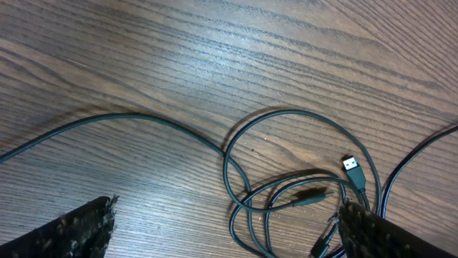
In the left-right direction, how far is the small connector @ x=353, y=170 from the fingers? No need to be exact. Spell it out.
right: thirteen centimetres
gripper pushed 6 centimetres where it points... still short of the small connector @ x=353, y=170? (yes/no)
yes
